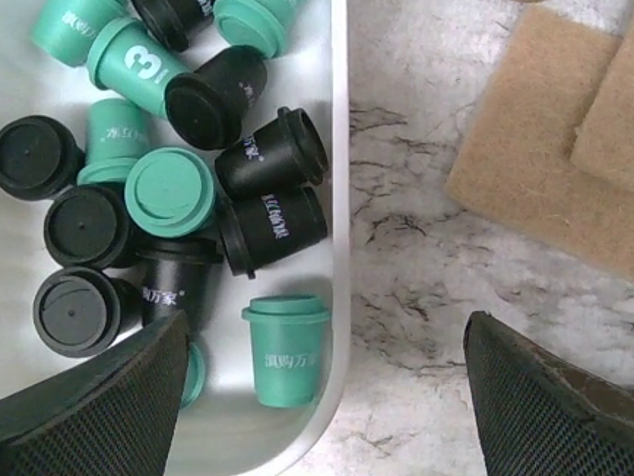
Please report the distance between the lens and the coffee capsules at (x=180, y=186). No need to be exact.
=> Maybe 23 centimetres.
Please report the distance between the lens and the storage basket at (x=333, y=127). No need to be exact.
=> Maybe 20 centimetres.
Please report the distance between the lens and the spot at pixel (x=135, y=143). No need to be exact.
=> Maybe 25 centimetres.
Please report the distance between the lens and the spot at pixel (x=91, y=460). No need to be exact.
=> Maybe 9 centimetres.
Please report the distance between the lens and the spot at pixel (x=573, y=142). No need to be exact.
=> Maybe 25 centimetres.
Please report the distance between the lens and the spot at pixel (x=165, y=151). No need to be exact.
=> Maybe 24 centimetres.
